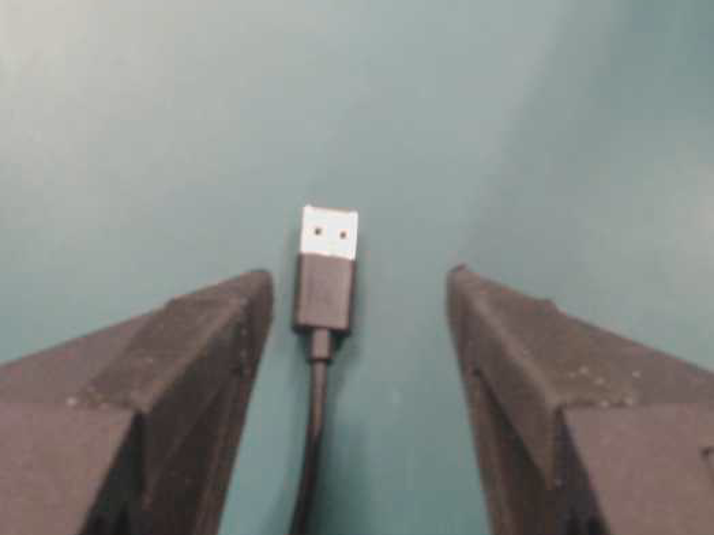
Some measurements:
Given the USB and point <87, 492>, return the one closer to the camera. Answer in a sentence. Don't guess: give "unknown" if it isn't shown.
Point <87, 492> is closer to the camera.
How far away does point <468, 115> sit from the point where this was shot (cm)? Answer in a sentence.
It's roughly 18.8 cm from the lens.
